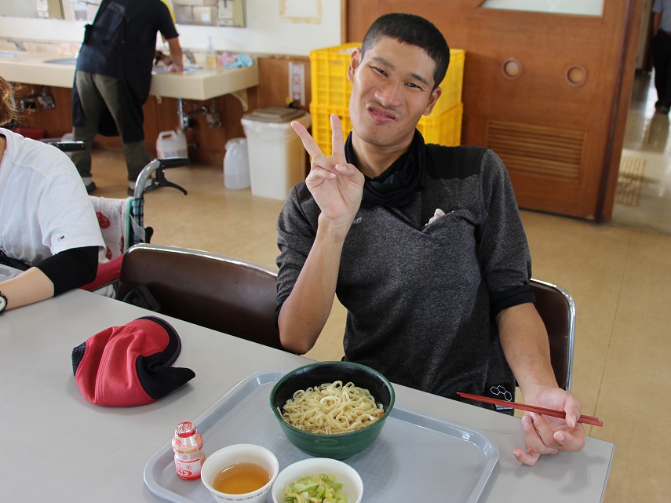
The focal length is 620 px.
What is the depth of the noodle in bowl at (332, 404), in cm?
100.0
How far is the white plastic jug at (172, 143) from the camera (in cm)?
448.4
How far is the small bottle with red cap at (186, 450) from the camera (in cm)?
90.9
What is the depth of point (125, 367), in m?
1.094
